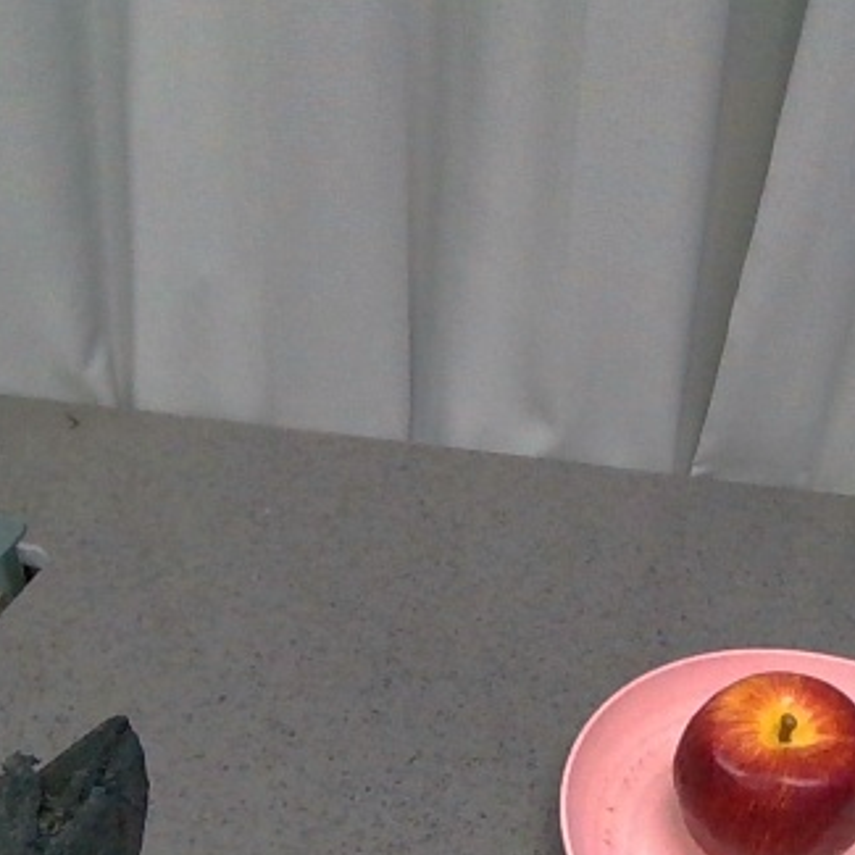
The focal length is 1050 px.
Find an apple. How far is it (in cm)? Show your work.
Location: (777, 756)
Edges: (702, 849), (851, 700)
Size in the image = √((851 − 702)² + (849 − 700)²) = 211 px
Actual size ≈ 8.4 cm
Distance = focal length × actual size / size in the image = 1050 × 8.4 / 211 = 41.8 cm
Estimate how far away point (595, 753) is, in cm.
46.7
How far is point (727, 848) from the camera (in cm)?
41.0
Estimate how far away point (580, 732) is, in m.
0.51
